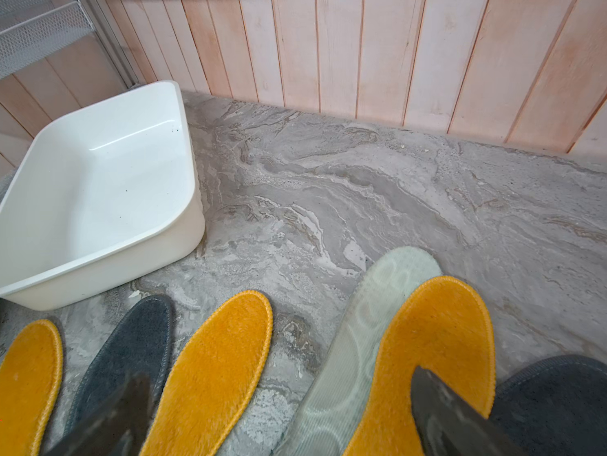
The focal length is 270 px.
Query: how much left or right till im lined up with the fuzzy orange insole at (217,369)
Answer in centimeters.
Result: 6.1 cm to the left.
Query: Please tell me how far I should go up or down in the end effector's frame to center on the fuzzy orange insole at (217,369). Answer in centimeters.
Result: 12.4 cm down.
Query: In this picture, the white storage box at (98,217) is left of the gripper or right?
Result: Left.
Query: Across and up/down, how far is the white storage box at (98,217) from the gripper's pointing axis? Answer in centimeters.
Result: 27.6 cm to the left, 7.5 cm down.
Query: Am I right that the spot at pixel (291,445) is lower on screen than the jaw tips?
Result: Yes.
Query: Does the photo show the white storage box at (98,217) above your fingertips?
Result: Yes.
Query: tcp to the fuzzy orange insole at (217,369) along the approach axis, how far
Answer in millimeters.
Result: Approx. 104 mm.
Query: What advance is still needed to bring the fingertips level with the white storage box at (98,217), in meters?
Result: Approx. 0.302 m.
